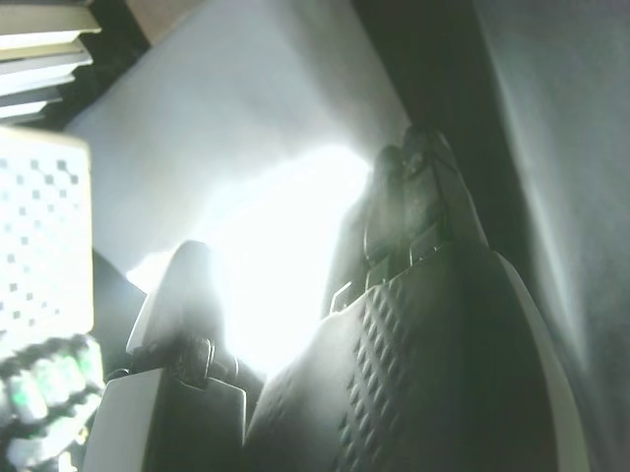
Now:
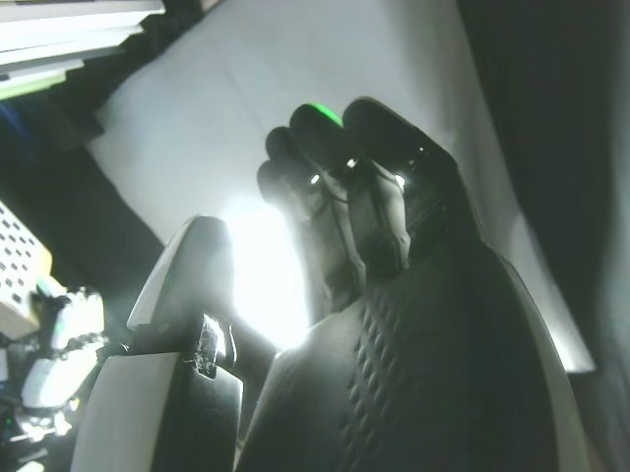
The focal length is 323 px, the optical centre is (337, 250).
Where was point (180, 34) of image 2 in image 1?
[118, 76]
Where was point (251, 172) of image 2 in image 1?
[201, 199]
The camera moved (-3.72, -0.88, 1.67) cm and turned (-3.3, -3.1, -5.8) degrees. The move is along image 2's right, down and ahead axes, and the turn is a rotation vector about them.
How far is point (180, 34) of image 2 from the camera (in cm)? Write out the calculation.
Same point in image 1: (118, 76)
Lens distortion: small
Corrected for the turn = (118, 76) rotated by (3.3, 3.1, 5.8) degrees = (155, 37)
Parallax in x = 155 - 180 = -25 px
Pixels from centre = 155 - 337 = -182 px
Depth = (focal length * move right - pixels from centre * move ahead) / parallax = (323 * (-3.72) - (-182) * 1.67) / (-25) = (-1201.56 - (-303.94)) / (-25) = -897.62 / (-25) = 35.9 cm
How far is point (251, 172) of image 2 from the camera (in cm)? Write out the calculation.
Same point in image 1: (201, 199)
Lens distortion: small
Corrected for the turn = (201, 199) rotated by (3.3, 3.1, 5.8) degrees = (226, 168)
Parallax in x = 226 - 251 = -25 px
Pixels from centre = 226 - 337 = -111 px
Depth = (focal length * move right - pixels from centre * move ahead) / parallax = (323 * (-3.72) - (-111) * 1.67) / (-25) = (-1201.56 - (-185.37)) / (-25) = -1016.19 / (-25) = 40.6 cm
